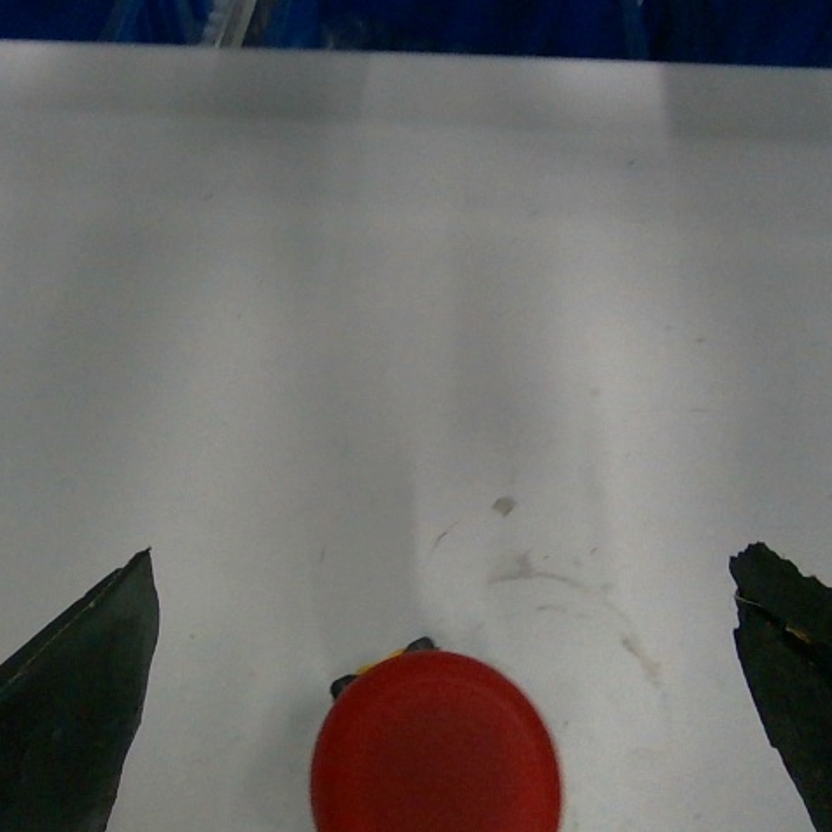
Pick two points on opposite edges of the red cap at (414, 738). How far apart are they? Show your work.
Physical size ~ 3.5 cm
Edges: (317, 738), (551, 738)
Size in pixels = 551 - 317 = 234 px
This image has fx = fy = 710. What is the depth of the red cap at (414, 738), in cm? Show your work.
Distance = focal length * physical size / size in pixels = 710 * 3.5 / 234 = 10.6 cm
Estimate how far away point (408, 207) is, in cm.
23.0
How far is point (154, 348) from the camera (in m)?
0.211
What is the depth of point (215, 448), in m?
0.199
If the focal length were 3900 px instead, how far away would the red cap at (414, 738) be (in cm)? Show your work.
Distance = focal length * physical size / size in pixels = 3900 * 3.5 / 234 = 58.3 cm
